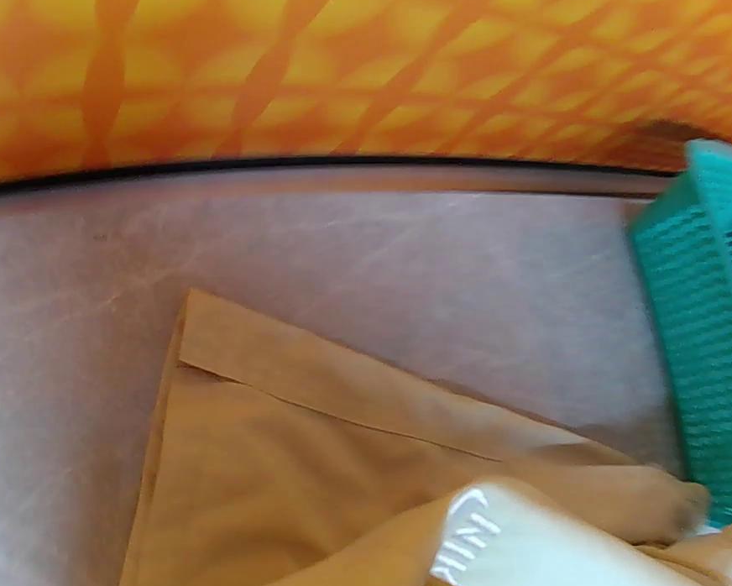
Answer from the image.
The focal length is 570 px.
[request] Looking at this photo, what's the depth of the point at [378, 223]? I need it in cm. Return JSON.
[reply] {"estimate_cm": 33.4}
[request] Tell me how far into the scene the point at [68, 566] sits, measured from the camera. I need it in cm. Return JSON.
[reply] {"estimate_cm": 20.4}
[request] If I'm looking through this camera, how far away is the point at [56, 317]? I need it in cm. Return JSON.
[reply] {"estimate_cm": 23.6}
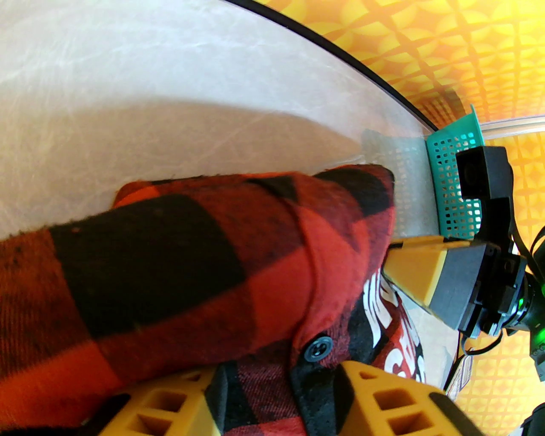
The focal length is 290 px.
[request] Looking at this photo, what's the depth of the point at [291, 53]? I need it in cm. Return JSON.
[reply] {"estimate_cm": 18.1}
[request] Tell me how far into the scene the point at [115, 46] sits, measured from the camera. I need it in cm. Return JSON.
[reply] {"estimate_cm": 9.3}
[request] If I'm looking through this camera, how far away is the point at [450, 269]? I need it in cm. Return JSON.
[reply] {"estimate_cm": 15.1}
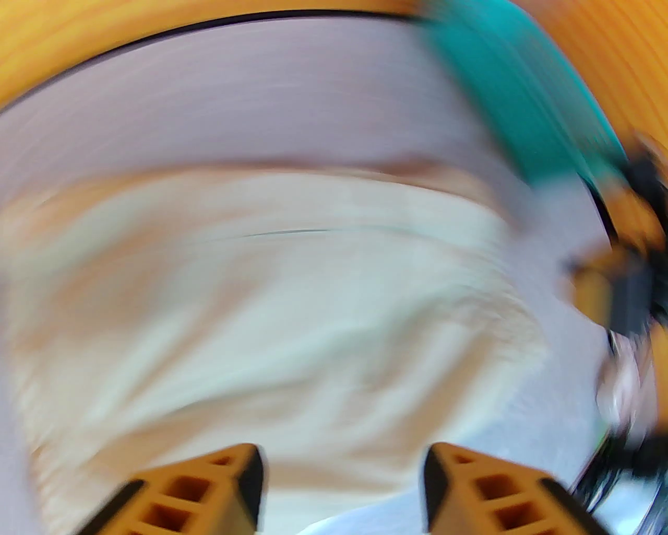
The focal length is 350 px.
[request] Looking at this photo, what's the depth of the point at [421, 413]? I need it in cm. Return JSON.
[reply] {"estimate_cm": 26.5}
[request] Tell me how far into the scene the point at [258, 332] sits, measured from the camera. I need it in cm. Return JSON.
[reply] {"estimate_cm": 24.2}
[request] If I'm looking through this camera, how far away is the point at [134, 83]? I need it in cm. Return JSON.
[reply] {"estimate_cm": 23.9}
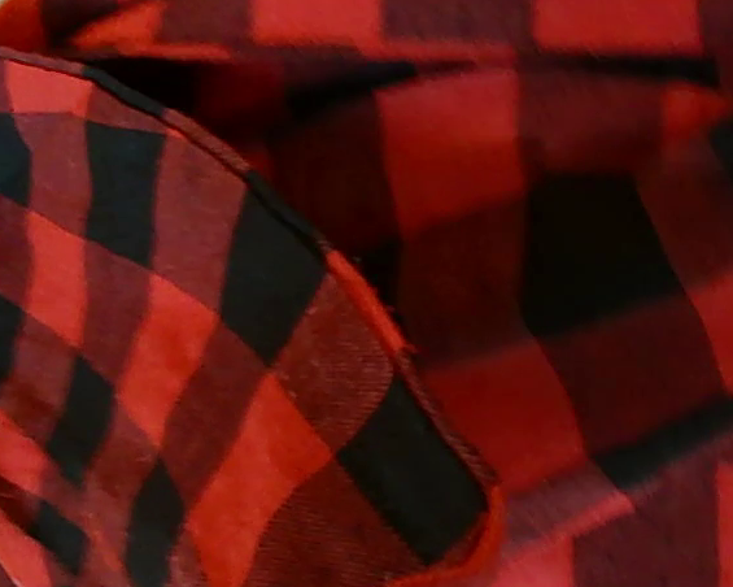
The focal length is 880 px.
[request] Looking at this photo, what's the depth of the point at [13, 291]? I need it in cm. Return JSON.
[reply] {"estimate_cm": 31.7}
[request] Tell me how far into the scene the point at [343, 159] sits, measured from the camera. I need it in cm. Return JSON.
[reply] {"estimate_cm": 23.5}
[request] If I'm looking through this camera, how far away is the point at [107, 460]? I need it in cm. Return JSON.
[reply] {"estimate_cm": 29.0}
